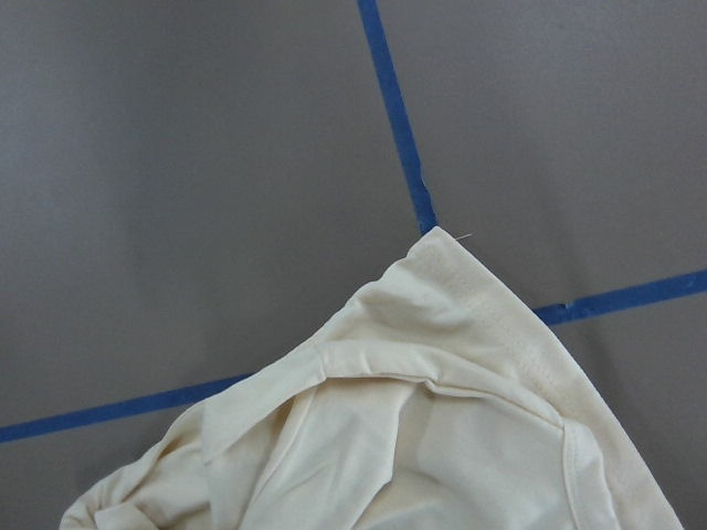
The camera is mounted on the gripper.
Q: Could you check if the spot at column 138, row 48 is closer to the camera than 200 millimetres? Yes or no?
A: No
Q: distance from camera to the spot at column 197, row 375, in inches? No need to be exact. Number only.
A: 12
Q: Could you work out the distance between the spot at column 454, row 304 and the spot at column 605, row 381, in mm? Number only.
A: 80
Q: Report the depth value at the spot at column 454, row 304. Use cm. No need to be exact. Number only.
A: 26
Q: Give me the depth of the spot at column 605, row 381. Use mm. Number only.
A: 245
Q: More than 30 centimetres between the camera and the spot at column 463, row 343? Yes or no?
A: No
